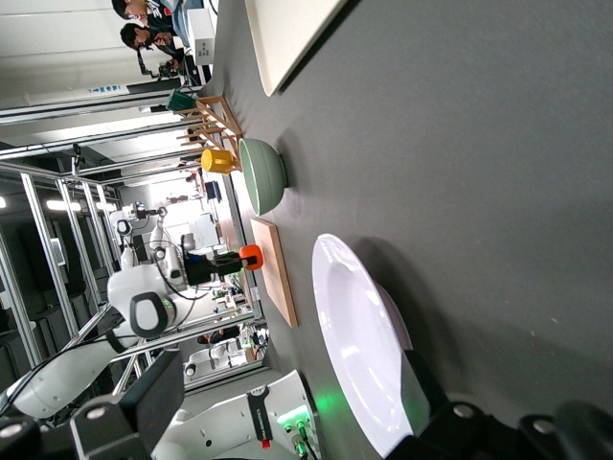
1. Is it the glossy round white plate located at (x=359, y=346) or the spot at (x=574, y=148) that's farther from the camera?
the glossy round white plate located at (x=359, y=346)
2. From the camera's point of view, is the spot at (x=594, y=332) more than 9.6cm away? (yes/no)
yes
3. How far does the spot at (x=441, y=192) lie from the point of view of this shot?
22.9cm
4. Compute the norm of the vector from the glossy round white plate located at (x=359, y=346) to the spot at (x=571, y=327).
26.9cm
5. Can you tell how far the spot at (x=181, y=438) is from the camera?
81.8cm
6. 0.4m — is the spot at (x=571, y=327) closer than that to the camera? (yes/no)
yes
